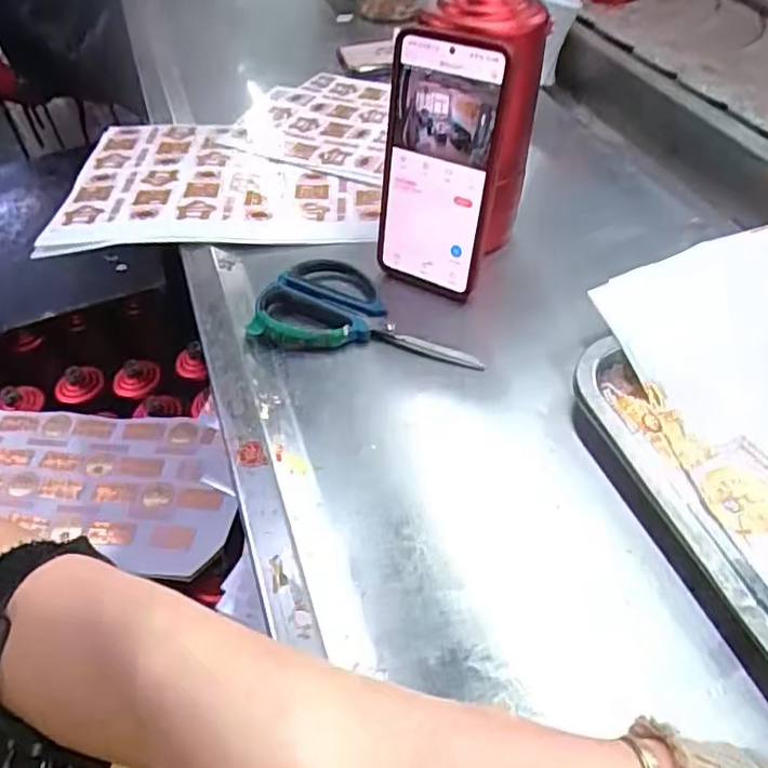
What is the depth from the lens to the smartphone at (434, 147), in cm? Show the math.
Opposite edges: (455, 34), (419, 286)
Physical size across the line of sight: about 17.4 cm
Size in the image = sqrt((455 - 419)^2 + (286 - 34)^2) = 255 px
Focal length: about 670 px
Depth = focal length * physical size / size in the image = 670 * 17.4 / 255 = 45.7 cm
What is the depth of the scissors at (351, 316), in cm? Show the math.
Opposite edges: (246, 337), (481, 363)
Physical size across the line of sight: about 16.8 cm
Size in the image = sqrt((481 - 246)^2 + (363 - 337)^2) = 236 px
Depth = focal length * physical size / size in the image = 670 * 16.8 / 236 = 47.7 cm
